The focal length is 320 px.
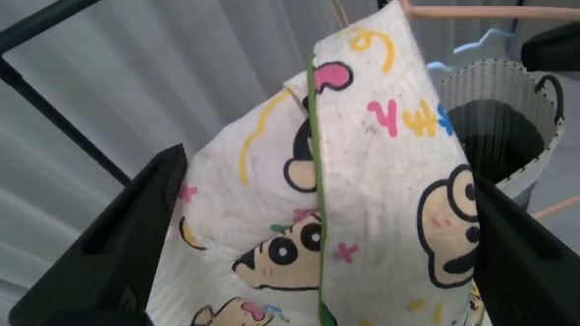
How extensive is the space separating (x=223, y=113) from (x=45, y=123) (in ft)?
2.084

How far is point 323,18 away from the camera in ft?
4.214

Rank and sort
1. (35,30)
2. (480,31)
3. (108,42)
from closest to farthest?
(35,30)
(108,42)
(480,31)

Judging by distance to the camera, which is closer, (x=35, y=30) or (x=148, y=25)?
(x=35, y=30)

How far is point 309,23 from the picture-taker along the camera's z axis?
128.4 cm

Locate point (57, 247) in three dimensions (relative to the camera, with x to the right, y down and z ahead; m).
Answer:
(-1.022, 0.374, 1.356)

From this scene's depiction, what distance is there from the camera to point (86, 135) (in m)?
1.161

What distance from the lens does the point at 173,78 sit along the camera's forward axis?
119.6 centimetres

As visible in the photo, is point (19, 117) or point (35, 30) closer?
point (35, 30)

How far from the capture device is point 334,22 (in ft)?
4.322

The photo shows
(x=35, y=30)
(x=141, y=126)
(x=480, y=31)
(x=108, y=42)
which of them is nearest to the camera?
(x=35, y=30)

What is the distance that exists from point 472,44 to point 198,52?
1471 millimetres

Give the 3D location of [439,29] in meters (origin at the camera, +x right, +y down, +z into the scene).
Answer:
(0.733, -0.654, 1.588)

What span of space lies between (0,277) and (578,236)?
219.2cm

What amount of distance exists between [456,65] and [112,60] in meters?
1.648

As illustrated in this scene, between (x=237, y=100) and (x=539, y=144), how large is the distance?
107.6cm

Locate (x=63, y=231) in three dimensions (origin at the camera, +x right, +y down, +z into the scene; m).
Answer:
(-0.977, 0.295, 1.333)

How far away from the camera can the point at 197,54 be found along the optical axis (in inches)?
46.68

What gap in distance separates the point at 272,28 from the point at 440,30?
89.7 centimetres

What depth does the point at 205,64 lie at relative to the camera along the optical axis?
1218 mm

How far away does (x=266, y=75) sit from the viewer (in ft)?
4.436

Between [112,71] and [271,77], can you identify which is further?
[271,77]

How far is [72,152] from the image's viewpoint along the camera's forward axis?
1182mm
